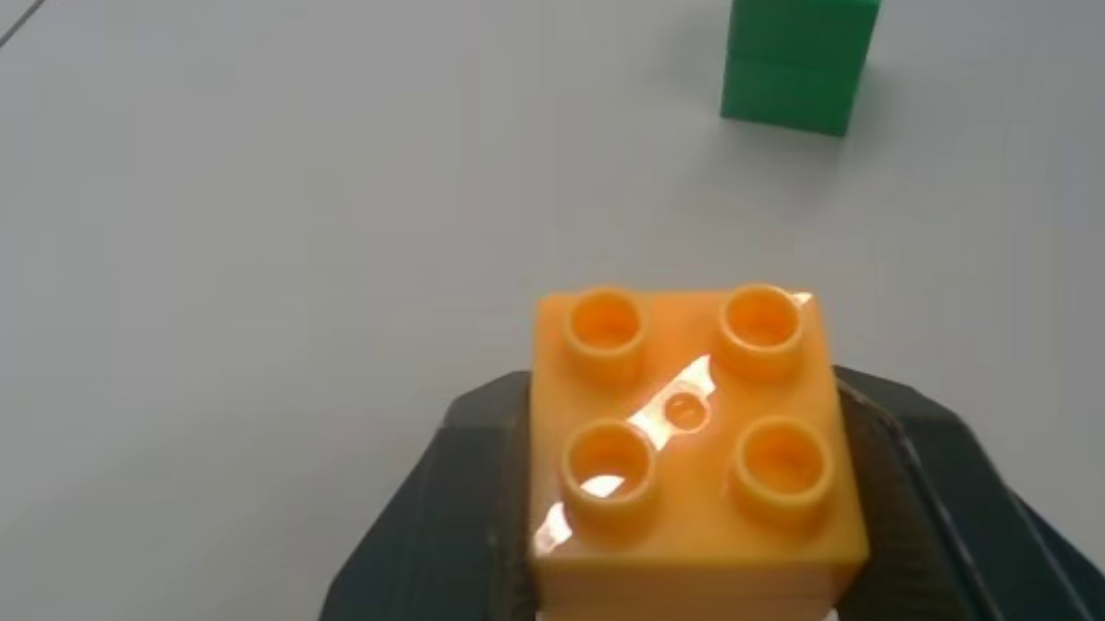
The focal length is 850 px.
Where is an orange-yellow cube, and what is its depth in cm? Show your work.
Pixel: (696, 528)
Edge pixels: (532, 474), (852, 474)
Size in the image = 852 - 532 = 320 px
Real size ≈ 3.1 cm
Depth = focal length × real size / size in the image = 850 × 3.1 / 320 = 8.2 cm
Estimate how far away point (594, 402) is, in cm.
8.7
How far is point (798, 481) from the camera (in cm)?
8.0
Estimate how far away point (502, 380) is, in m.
0.091
